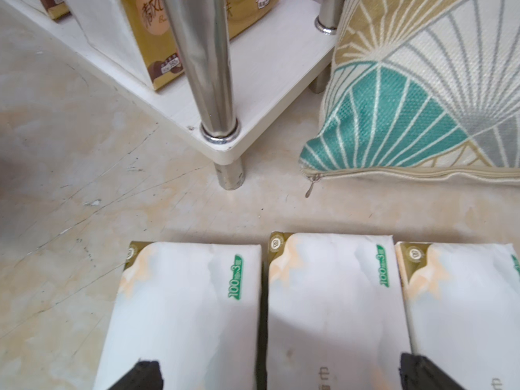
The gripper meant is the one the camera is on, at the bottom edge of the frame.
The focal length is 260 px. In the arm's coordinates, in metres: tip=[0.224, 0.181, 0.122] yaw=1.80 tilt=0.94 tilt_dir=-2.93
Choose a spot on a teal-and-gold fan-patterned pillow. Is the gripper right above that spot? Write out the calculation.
Teal-and-gold fan-patterned pillow: at (486, 90)
Where the gripper would land: (278, 378)
Offset right in the picture ≈ 0.112 m
Offset up in the picture ≈ 0.133 m
Picture right, in the arm's axes = (cos(yaw), sin(yaw)) = (cos(1.80), sin(1.80)) = (-0.227, 0.974)
Picture up, in the arm's axes = (-sin(yaw), cos(yaw)) = (-0.974, -0.227)
Move = offset right × picture right + offset up × picture up = 0.112 × (-0.227, 0.974) + 0.133 × (-0.974, -0.227) = (-0.155, 0.079) m
New position = tip + move = (0.224, 0.181) + (-0.155, 0.079) = (0.069, 0.260) m
Length of the move = √((-0.155)² + 0.079²) = 0.174 m
Lined up (within 0.02 m)? 0.174 ≥ 0.02, so no
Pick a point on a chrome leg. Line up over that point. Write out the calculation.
Chrome leg: at (231, 174)
Where the gripper would land: (278, 378)
Offset right in the picture ≈ -0.043 m
Offset up in the picture ≈ 0.151 m
Picture right, in the arm's axes = (cos(yaw), sin(yaw)) = (cos(1.80), sin(1.80)) = (-0.227, 0.974)
Picture up, in the arm's axes = (-sin(yaw), cos(yaw)) = (-0.974, -0.227)
Move = offset right × picture right + offset up × picture up = -0.043 × (-0.227, 0.974) + 0.151 × (-0.974, -0.227) = (-0.137, -0.076) m
New position = tip + move = (0.224, 0.181) + (-0.137, -0.076) = (0.087, 0.105) m
Length of the move = √((-0.137)² + (-0.076)²) = 0.157 m
Lined up before moving (within 0.02 m)? 0.157 ≥ 0.02, so no
